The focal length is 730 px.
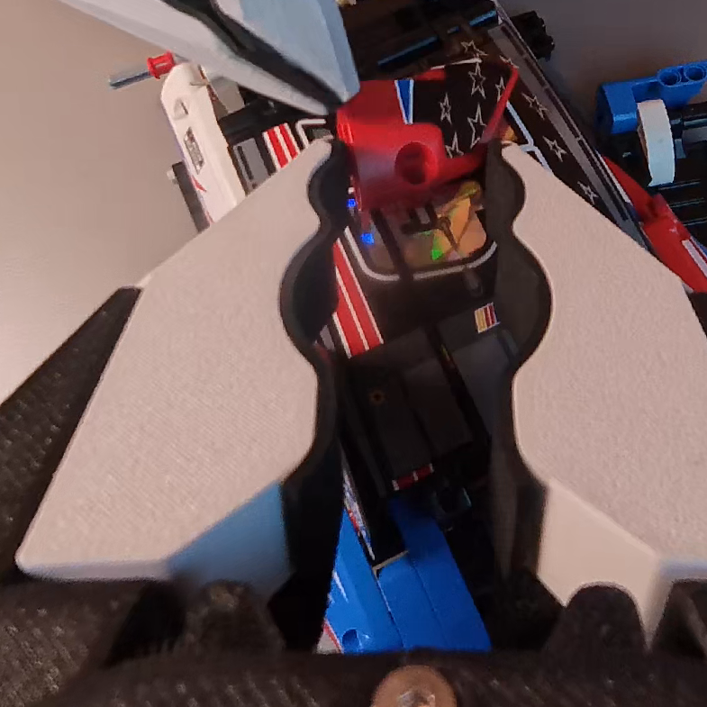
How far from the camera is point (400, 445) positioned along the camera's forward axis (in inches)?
5.86

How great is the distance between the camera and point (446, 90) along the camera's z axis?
137 mm

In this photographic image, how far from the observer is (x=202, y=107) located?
0.608 feet

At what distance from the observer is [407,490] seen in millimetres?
159
